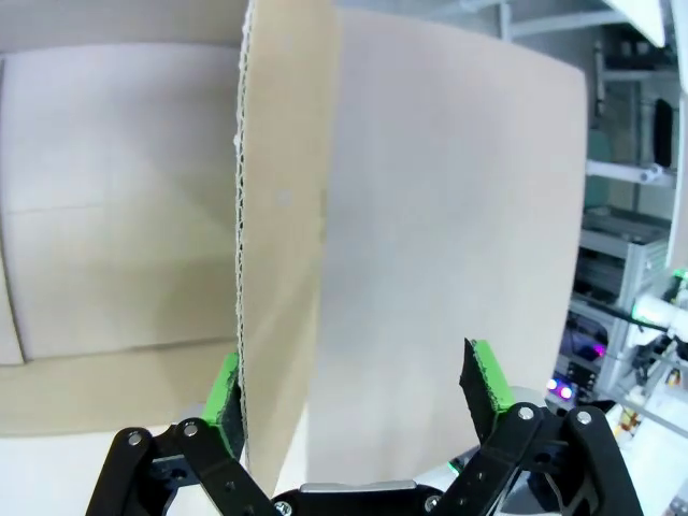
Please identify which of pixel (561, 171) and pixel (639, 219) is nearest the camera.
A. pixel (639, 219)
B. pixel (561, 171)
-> B. pixel (561, 171)
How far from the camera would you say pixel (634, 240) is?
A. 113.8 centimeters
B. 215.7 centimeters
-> A. 113.8 centimeters
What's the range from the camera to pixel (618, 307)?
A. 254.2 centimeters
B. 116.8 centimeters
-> B. 116.8 centimeters
